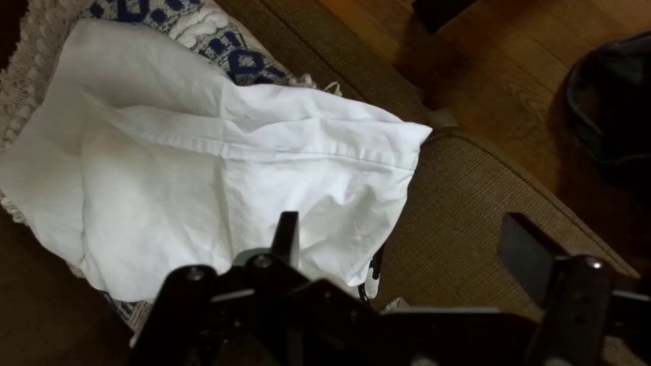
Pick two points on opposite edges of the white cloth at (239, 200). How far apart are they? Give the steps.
Actual size ≈ 33.4 cm
Edges: (25, 126), (378, 248)
Size in pixels = sqrt((378 - 25)^2 + (248 - 126)^2) = 373 px
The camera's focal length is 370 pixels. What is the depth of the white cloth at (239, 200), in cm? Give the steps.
Depth = focal length * actual size / size in pixels = 370 * 33.4 / 373 = 33.1 cm
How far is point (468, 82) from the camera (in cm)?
81.1
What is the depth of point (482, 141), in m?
0.433
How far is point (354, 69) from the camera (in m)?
0.442
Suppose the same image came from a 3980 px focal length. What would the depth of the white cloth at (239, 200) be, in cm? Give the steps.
Depth = focal length * actual size / size in pixels = 3980 * 33.4 / 373 = 356.4 cm
